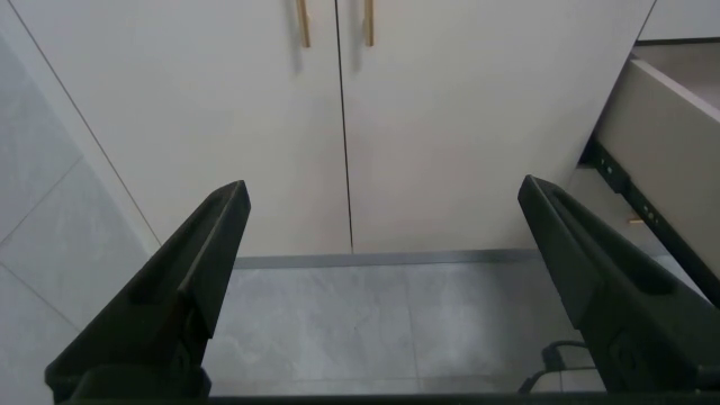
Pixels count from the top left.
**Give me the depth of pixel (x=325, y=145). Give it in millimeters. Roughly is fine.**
The camera is separated from pixel (x=325, y=145) by 593 mm.

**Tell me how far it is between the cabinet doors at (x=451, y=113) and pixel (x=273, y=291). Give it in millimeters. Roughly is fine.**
The distance separating the cabinet doors at (x=451, y=113) and pixel (x=273, y=291) is roughly 547 mm.

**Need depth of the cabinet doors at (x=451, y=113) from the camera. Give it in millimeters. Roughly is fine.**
The cabinet doors at (x=451, y=113) lies at roughly 556 mm from the camera.

